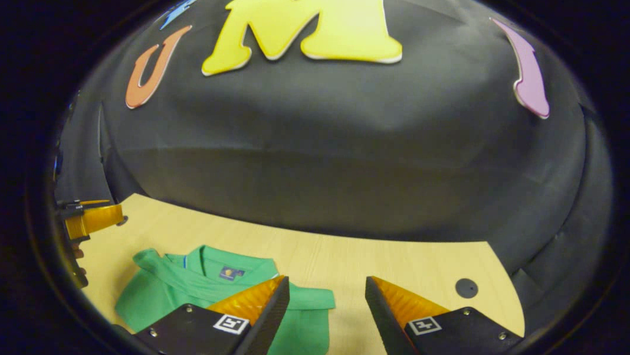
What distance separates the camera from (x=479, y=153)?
8.96 inches

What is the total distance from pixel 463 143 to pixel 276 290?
33.1 cm

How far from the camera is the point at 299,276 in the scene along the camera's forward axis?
25.5 cm

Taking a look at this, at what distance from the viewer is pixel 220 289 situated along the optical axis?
0.211m

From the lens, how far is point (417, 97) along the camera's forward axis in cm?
22.2

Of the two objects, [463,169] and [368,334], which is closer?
[368,334]

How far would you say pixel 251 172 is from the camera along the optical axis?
0.329m

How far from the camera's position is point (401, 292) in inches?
3.74

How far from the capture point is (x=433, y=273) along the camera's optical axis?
24.0 centimetres

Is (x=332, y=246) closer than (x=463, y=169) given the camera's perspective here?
No

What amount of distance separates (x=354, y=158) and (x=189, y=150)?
33.2 cm

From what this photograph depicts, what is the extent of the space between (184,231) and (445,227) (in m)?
0.568

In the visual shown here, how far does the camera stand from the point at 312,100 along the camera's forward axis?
10.12 inches

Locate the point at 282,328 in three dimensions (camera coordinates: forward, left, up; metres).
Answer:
(0.162, 0.047, -0.212)

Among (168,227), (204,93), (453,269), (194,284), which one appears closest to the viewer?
(194,284)

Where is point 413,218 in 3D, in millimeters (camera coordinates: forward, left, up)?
(315, -187, -86)

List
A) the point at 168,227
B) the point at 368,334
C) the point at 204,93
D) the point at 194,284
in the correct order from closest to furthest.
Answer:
the point at 368,334 < the point at 194,284 < the point at 204,93 < the point at 168,227

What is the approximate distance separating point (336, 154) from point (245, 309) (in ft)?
0.827

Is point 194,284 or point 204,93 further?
point 204,93

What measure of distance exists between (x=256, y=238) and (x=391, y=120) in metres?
0.331

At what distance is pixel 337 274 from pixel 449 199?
0.818 ft

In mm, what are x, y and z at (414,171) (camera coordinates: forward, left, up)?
(271, -158, 15)

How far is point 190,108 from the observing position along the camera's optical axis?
297 mm
